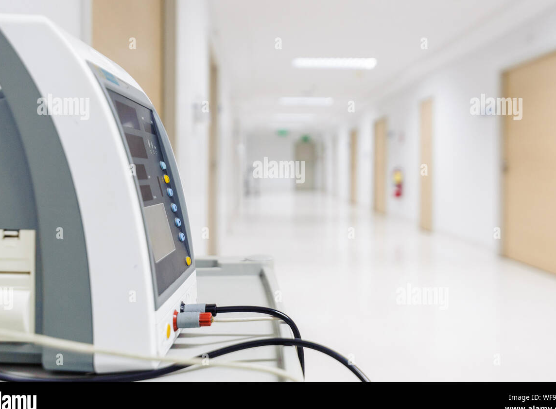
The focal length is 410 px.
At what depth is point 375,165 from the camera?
10.2 metres

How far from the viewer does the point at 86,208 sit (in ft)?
1.60

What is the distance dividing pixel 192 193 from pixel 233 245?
8.64 ft

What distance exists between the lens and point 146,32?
5.78 feet

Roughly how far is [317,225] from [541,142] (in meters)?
3.73

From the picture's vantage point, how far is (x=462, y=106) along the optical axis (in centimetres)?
575

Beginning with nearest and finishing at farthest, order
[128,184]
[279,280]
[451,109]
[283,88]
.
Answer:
[128,184], [279,280], [451,109], [283,88]

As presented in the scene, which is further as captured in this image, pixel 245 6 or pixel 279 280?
pixel 245 6

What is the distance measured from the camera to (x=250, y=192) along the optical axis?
56.1 ft

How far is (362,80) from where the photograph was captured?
25.8 feet

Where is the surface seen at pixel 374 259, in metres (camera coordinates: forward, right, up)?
(4.41, 1.03, -0.58)

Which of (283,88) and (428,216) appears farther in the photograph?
(283,88)

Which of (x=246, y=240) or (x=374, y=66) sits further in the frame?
(x=374, y=66)

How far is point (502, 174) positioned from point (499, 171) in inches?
1.9

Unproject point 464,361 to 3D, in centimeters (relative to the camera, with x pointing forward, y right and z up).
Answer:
(199, 89, -75)

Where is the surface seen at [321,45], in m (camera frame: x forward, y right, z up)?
(5.64, 0.59, 2.18)

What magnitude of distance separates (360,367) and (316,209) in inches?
325

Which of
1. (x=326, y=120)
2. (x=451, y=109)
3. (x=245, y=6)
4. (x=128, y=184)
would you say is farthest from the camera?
(x=326, y=120)

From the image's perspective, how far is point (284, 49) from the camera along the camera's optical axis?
231 inches

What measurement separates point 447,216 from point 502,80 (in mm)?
2139

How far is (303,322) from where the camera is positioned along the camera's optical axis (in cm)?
250

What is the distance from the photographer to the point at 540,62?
414 centimetres

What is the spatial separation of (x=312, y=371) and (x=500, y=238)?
3847mm
